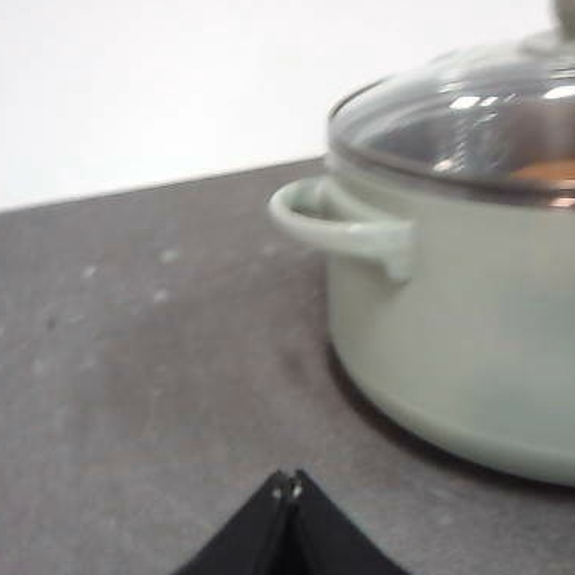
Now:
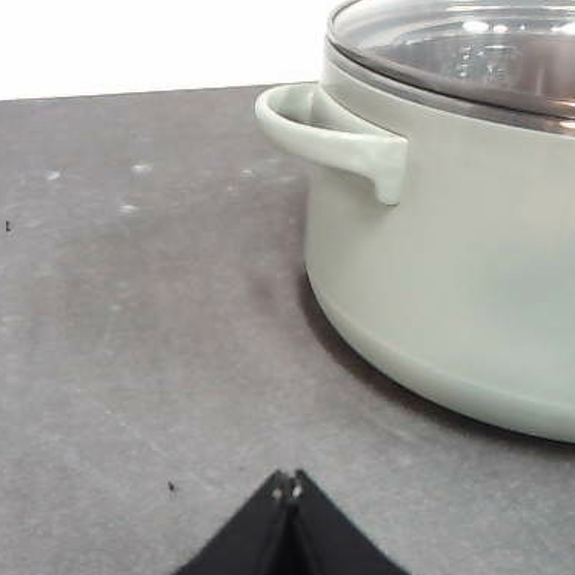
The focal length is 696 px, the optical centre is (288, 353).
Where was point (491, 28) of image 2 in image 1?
[482, 101]
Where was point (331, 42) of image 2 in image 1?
[333, 138]
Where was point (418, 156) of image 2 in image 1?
[423, 237]
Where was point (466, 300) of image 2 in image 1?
[485, 363]
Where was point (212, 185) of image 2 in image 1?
[238, 265]
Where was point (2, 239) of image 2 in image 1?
[47, 336]
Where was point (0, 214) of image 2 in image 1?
[44, 313]
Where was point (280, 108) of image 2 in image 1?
[292, 204]
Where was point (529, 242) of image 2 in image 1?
[537, 306]
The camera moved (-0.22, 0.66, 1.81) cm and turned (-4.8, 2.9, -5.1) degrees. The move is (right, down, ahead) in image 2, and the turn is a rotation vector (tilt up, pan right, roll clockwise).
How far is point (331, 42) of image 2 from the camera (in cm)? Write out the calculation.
Match in image 1: (333, 138)
Lens distortion: small
Corrected for the turn = (333, 138) rotated by (4.8, -2.9, 5.1) degrees = (321, 77)
Disparity in y = 77 - 42 = 35 px
Pixels from centre = 77 - 353 = -276 px
Depth = (focal length · move down - pixels from centre · move ahead) / disparity = (696 · 0.66 - (-276) · 1.81) / 35 = (459.36 - (-499.56)) / 35 = 958.92 / 35 = 27.4 cm
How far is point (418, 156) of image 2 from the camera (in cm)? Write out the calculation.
Match in image 1: (423, 237)
Lens distortion: small
Corrected for the turn = (423, 237) rotated by (4.8, -2.9, 5.1) degrees = (401, 189)
Disparity in y = 189 - 156 = 33 px
Pixels from centre = 189 - 353 = -164 px
Depth = (focal length · move down - pixels from centre · move ahead) / disparity = (696 · 0.66 - (-164) · 1.81) / 33 = (459.36 - (-296.84)) / 33 = 756.2 / 33 = 22.9 cm
